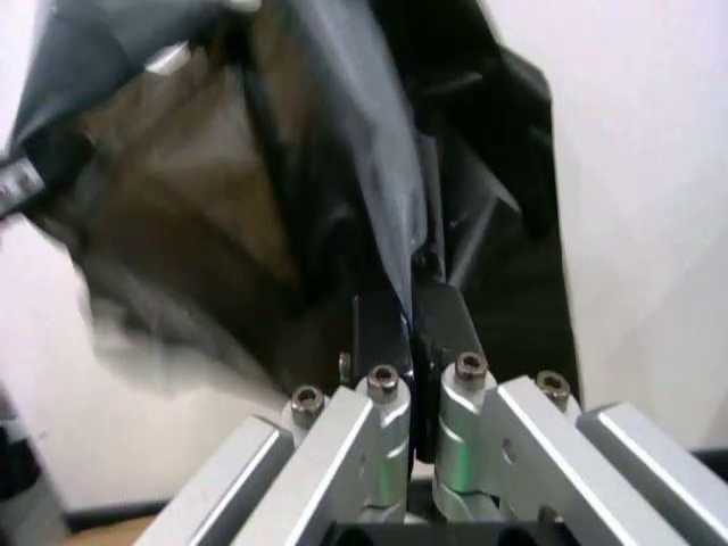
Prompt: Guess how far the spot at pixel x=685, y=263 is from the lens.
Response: 420 millimeters

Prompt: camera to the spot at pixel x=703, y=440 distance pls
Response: 480 millimeters

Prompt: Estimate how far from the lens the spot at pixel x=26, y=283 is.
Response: 587 millimeters

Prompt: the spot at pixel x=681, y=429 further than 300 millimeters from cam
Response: Yes

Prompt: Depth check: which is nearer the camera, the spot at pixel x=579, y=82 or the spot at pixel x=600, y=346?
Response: The spot at pixel x=579, y=82

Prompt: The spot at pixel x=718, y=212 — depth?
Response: 399 millimeters

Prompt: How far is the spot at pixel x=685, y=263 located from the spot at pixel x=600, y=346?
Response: 114 millimeters

